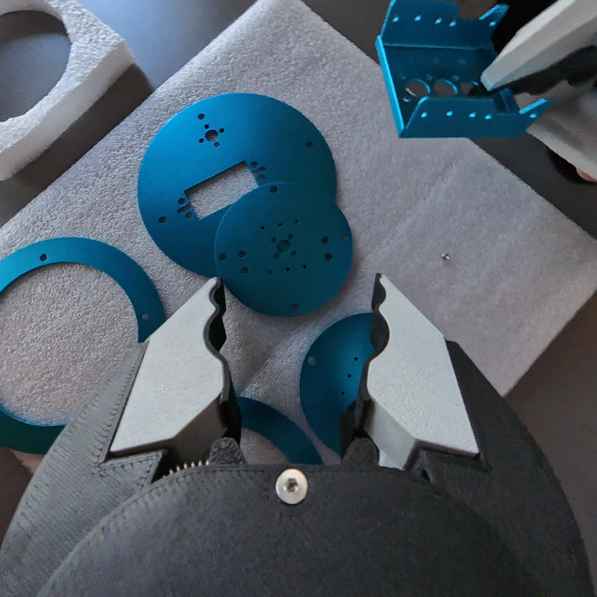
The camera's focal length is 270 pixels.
Q: Distance of the tiny silver screw near <445, 257> from the lens, in metres? Just the number.
A: 0.155
Q: Give an estimate of the distance between the grey foam sheet near <430, 206> and the round cut-out near <23, 65>. Report lengths in metres. Just the number.
A: 0.283
Q: how far away is the surface at <59, 438> from the camera in this shot
Report lengths in metres. Just the number.
A: 0.063
